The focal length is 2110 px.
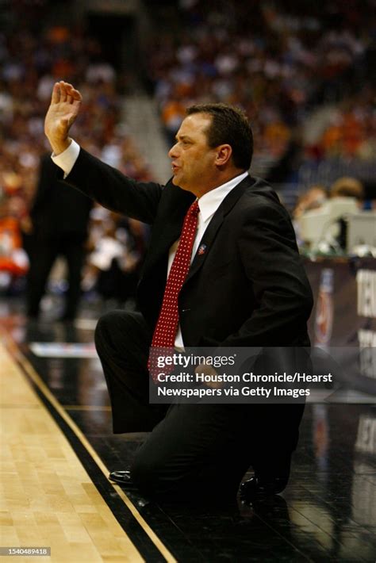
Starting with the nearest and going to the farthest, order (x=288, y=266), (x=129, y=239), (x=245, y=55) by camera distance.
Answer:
(x=288, y=266) < (x=129, y=239) < (x=245, y=55)

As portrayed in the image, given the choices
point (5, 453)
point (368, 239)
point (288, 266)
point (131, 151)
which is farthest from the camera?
point (131, 151)

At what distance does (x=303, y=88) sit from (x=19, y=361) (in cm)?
2857

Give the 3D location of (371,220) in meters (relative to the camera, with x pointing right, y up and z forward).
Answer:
(1.35, 0.45, 15.48)

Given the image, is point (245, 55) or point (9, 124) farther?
point (245, 55)

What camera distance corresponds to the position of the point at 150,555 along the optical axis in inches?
262

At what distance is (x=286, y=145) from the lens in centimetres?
4125

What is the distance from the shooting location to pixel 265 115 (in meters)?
42.2

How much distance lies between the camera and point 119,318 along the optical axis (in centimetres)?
884

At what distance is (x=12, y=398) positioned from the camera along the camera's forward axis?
13.0 meters

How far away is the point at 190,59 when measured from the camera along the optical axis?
4541cm

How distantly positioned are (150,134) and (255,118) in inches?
89.0

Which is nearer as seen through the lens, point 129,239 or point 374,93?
point 129,239

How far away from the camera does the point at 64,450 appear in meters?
9.93

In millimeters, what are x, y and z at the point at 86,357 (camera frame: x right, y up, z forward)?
(-869, -646, 17984)

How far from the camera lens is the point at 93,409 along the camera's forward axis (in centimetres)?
1248

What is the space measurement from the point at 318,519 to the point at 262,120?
114 feet

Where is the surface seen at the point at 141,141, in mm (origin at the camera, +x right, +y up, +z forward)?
(-929, 2803, 42219)

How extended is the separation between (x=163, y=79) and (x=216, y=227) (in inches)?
1441

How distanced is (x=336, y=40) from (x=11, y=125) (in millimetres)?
11462

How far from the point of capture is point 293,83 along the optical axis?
44.7m

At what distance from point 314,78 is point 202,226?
37.2 m

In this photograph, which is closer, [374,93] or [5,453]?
[5,453]
